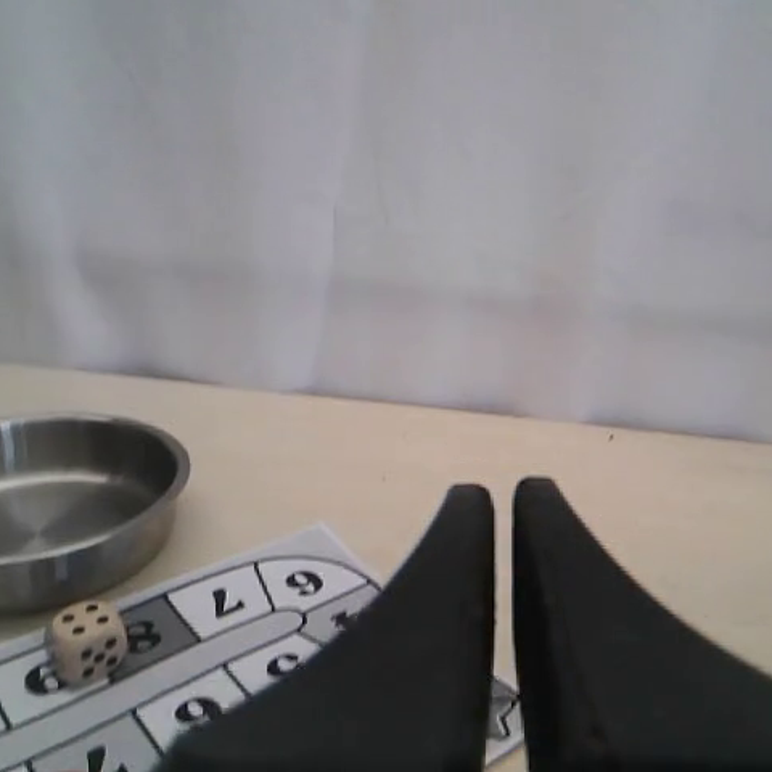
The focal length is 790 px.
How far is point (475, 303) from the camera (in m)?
0.703
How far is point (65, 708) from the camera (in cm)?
37.4
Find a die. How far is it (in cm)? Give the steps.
Pixel: (89, 642)
Edge pixels: (76, 604), (98, 679)
Size in pixels = sqrt((98 - 76)^2 + (679 - 604)^2) = 78 px
True size: about 3.8 cm
Distance from the camera = focal length * true size / size in pixels = 790 * 3.8 / 78 = 38.5 cm
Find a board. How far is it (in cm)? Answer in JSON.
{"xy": [224, 600], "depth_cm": 45.5}
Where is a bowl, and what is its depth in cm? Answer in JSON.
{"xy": [55, 570], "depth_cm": 41.8}
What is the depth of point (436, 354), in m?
0.722
